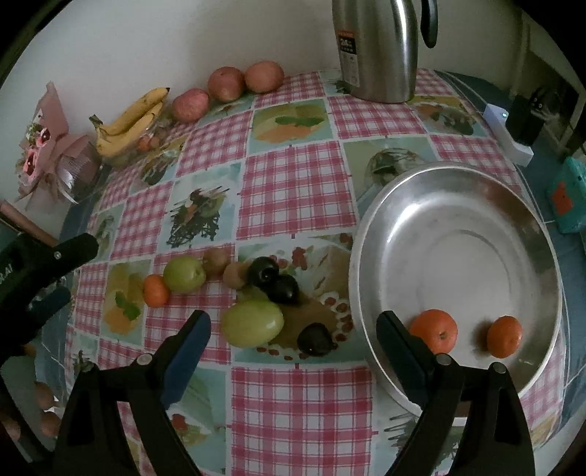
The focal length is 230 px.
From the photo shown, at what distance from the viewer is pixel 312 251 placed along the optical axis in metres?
0.20

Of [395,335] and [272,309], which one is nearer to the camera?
[395,335]

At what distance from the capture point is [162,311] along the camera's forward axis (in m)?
0.22

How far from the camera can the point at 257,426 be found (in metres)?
0.15

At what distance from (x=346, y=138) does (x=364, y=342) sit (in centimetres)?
23.0

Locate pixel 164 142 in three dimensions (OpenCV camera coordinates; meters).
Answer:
(-0.261, -0.224, 0.366)

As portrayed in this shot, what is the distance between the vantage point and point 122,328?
0.22 m

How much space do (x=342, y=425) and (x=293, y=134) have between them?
32.4 cm

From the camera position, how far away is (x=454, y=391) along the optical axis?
0.05 meters

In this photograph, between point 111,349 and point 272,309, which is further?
point 111,349

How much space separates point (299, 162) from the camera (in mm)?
249

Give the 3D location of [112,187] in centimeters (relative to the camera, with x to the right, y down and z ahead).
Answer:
(-38.7, -13.9, 35.8)

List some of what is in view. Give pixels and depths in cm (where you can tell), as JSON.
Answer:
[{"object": "round steel bowl", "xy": [542, 234]}, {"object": "checked tabletop", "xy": [293, 190], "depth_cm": 23.3}]

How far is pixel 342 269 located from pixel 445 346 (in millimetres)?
108

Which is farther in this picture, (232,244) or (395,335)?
(232,244)

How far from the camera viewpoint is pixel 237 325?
0.525ft

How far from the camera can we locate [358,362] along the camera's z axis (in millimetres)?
158

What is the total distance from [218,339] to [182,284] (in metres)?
0.06
